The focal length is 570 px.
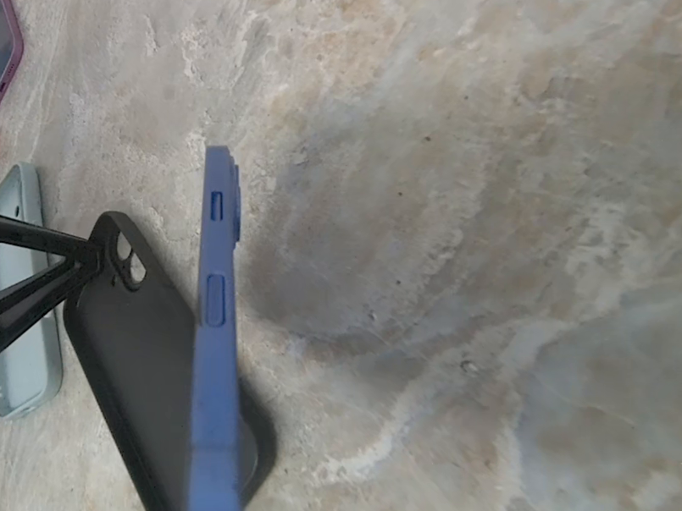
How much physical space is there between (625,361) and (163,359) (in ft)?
0.559

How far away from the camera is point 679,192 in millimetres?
154

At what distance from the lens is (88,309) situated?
283 millimetres

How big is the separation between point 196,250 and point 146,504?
0.105m

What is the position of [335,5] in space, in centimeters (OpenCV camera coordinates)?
(-0.4, -8.7, 21.6)

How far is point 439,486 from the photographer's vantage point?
0.177 metres

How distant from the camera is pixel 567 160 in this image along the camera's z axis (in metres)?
0.167

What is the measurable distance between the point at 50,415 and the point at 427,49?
27.2 cm

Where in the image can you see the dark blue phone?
[219,308]

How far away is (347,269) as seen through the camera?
0.202 metres

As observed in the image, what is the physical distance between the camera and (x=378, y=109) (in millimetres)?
201

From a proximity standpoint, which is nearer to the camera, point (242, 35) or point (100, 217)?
point (242, 35)

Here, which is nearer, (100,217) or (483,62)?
(483,62)

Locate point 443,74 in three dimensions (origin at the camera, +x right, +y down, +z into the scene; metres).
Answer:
(0.029, -0.053, 0.189)

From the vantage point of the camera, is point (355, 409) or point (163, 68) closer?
point (355, 409)

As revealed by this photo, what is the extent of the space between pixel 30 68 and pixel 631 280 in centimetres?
38.1

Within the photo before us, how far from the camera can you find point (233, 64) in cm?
24.5

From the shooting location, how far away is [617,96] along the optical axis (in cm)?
16.3
